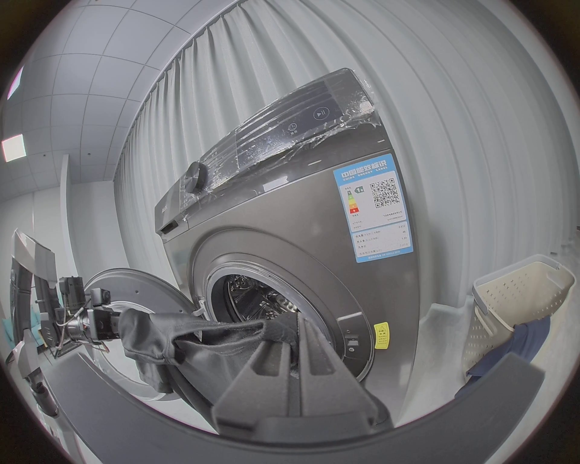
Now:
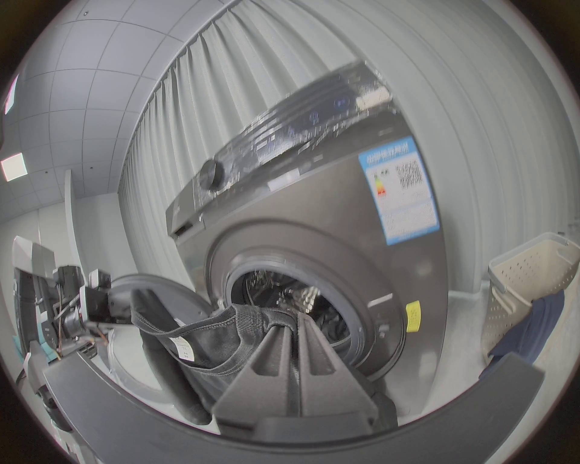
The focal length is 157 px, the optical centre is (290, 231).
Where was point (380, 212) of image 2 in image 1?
[352, 230]
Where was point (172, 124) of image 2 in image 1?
[172, 117]
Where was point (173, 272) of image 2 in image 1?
[162, 267]
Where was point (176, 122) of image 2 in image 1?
[176, 115]
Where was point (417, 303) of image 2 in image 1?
[385, 323]
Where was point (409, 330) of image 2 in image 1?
[377, 347]
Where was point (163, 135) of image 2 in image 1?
[162, 127]
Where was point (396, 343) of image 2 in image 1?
[365, 359]
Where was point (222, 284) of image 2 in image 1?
[203, 284]
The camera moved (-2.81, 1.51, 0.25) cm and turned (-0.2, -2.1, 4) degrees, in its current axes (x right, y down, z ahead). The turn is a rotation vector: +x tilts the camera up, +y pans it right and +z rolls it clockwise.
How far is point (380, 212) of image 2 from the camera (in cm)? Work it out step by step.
Match in image 1: (352, 230)
Lens distortion: too large to triangulate
Depth by eye ≈ 16.5 cm
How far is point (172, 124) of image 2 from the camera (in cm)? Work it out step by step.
Match in image 1: (172, 117)
Lens distortion: too large to triangulate
Depth by eye ≈ 106.2 cm
